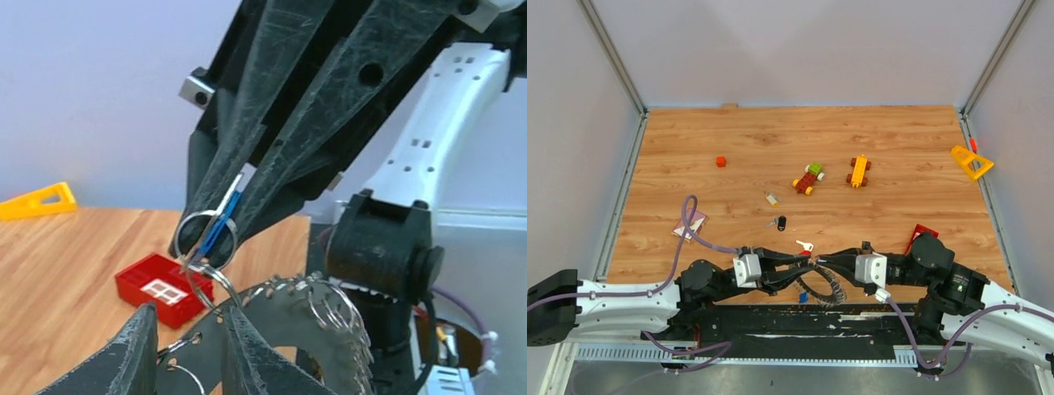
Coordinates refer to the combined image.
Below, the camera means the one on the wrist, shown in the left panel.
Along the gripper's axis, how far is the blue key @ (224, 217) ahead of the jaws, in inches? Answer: 0.8 in
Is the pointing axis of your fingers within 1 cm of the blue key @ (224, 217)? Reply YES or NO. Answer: NO
